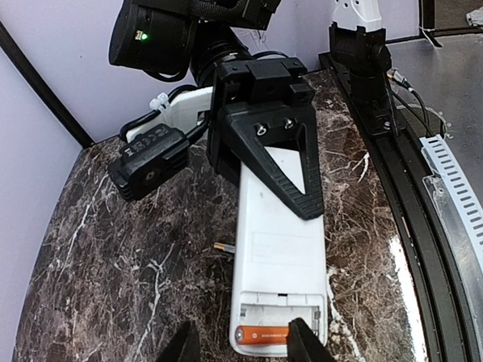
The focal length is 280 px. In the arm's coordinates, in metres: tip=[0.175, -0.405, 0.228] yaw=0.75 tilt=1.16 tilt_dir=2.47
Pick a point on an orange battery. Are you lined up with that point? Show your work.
Orange battery: at (246, 334)
Spot straight below the gripper: (273, 345)
Error right in the picture ≈ -0.011 m
Error up in the picture ≈ 0.005 m
Picture right, in the arm's axes = (cos(yaw), sin(yaw)) = (cos(0.75), sin(0.75)) = (0.732, 0.682)
Picture up, in the arm's axes = (-sin(yaw), cos(yaw)) = (-0.682, 0.732)
Move = error right · picture right + error up · picture up = -0.011 · (0.732, 0.682) + 0.005 · (-0.682, 0.732) = (-0.011, -0.004) m
Goal = tip + move = (0.175, -0.405) + (-0.011, -0.004) = (0.164, -0.409) m
Length of the move = √((-0.011)² + (-0.004)²) = 0.012 m
Lined up (within 0.02 m)? 0.012 < 0.02, so yes
